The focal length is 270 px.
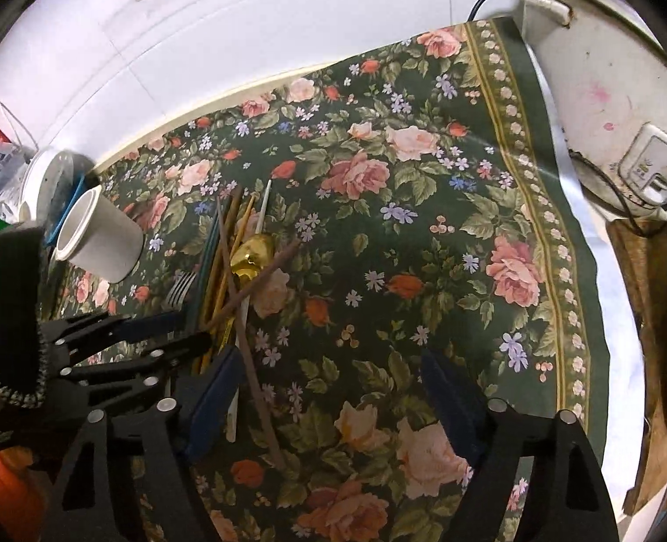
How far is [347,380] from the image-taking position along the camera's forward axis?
0.543 feet

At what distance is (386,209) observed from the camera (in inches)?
8.36

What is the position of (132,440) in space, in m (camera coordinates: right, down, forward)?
(-0.057, 0.048, 0.050)

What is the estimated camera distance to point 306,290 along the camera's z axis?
19.5 centimetres

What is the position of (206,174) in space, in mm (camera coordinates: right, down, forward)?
(-155, -120, 293)

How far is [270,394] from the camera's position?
17.5 cm

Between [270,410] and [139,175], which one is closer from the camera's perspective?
[270,410]

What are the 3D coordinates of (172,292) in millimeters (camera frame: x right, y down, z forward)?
(-156, 20, 231)

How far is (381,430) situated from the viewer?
0.493ft

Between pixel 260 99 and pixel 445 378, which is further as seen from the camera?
pixel 260 99

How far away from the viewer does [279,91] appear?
30.4 centimetres

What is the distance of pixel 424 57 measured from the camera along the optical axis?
0.211m

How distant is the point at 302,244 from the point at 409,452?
0.171 meters

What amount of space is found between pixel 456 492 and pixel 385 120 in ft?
1.140

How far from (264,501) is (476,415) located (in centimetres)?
17.5

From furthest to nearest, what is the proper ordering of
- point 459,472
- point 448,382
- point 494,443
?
1. point 459,472
2. point 448,382
3. point 494,443

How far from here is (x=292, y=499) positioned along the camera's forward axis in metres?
0.139

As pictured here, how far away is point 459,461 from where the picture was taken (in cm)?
13.0

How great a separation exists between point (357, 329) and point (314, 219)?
0.325 feet

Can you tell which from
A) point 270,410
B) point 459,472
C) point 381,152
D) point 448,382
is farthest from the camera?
point 381,152

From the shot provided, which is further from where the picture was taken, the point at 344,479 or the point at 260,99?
the point at 260,99

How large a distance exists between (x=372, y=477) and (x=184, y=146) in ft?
1.517

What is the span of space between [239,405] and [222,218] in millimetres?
175
